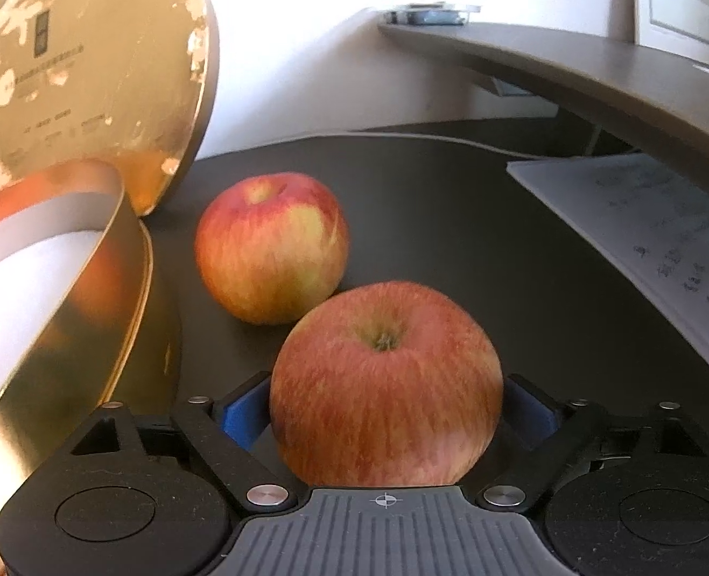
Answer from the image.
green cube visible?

No.

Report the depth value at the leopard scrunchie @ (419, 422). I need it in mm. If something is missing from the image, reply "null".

null

